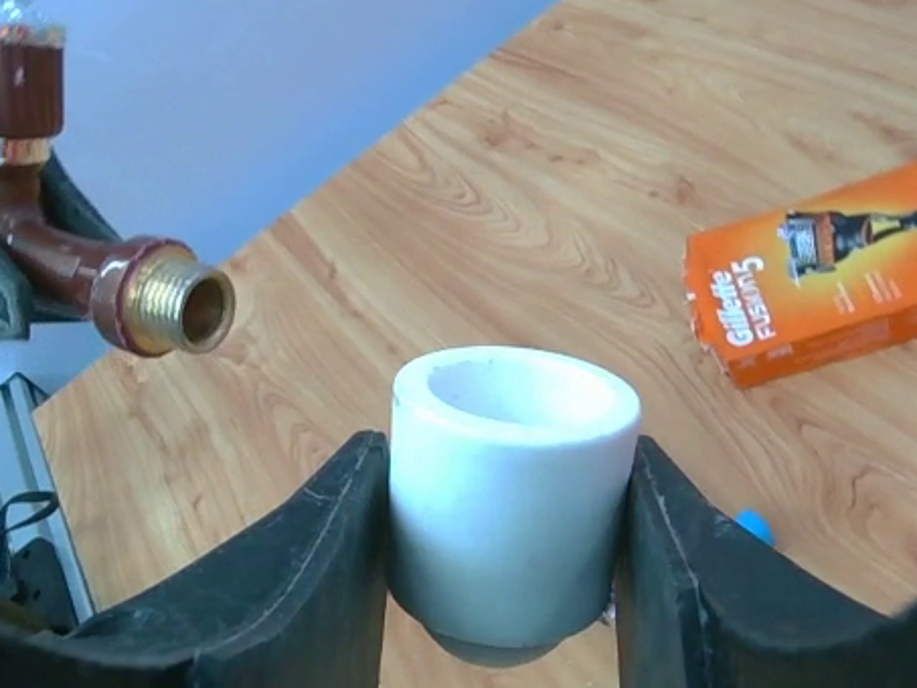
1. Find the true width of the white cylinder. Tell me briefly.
Looks like 3.0cm.
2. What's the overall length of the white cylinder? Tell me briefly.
Approximately 4.3cm.
